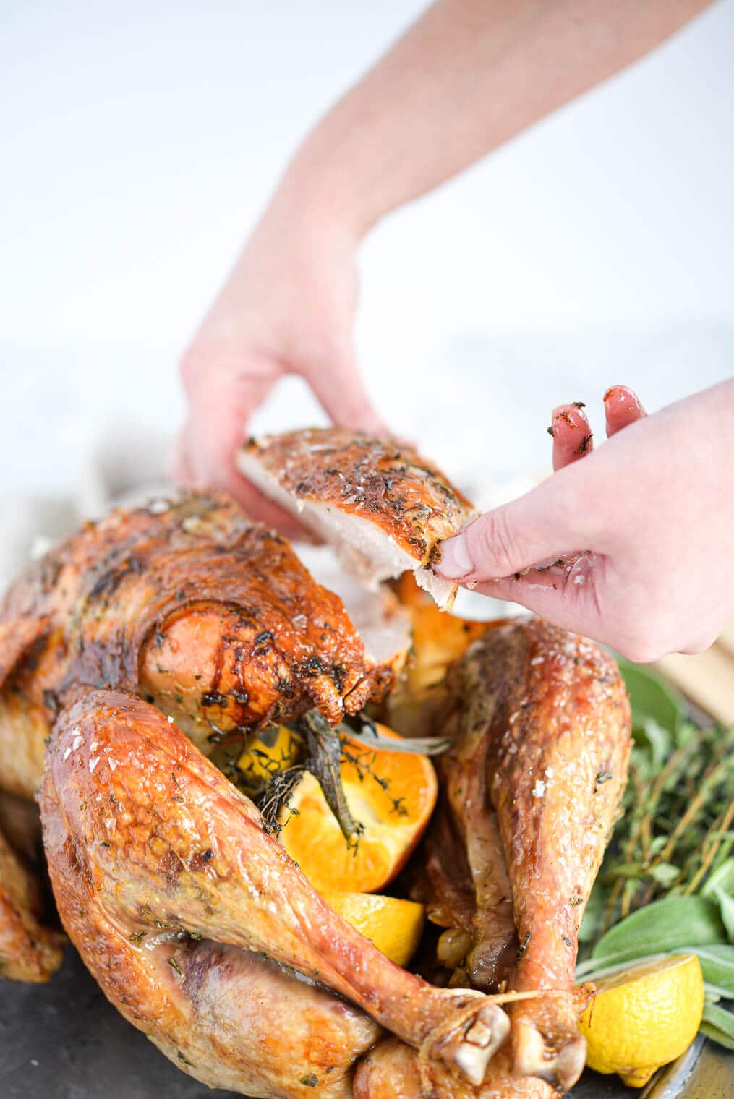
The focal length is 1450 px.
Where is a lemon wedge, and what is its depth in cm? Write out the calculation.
Position in the image: (643, 1018)
Edges: (590, 1067), (698, 963)
Size in pixels = sqrt((698 - 590)^2 + (1067 - 963)^2) = 150 px
Real size ≈ 5.0 cm
Distance = focal length * real size / size in pixels = 1450 * 5.0 / 150 = 48.3 cm
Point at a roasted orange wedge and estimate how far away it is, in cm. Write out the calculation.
Position in the image: (374, 807)
Edges: (306, 873), (427, 758)
Size in pixels = sqrt((427 - 306)^2 + (873 - 758)^2) = 167 px
Real size ≈ 5.8 cm
Distance = focal length * real size / size in pixels = 1450 * 5.8 / 167 = 50.4 cm
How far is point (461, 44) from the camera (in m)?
0.721
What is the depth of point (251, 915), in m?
0.442
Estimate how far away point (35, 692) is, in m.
0.554
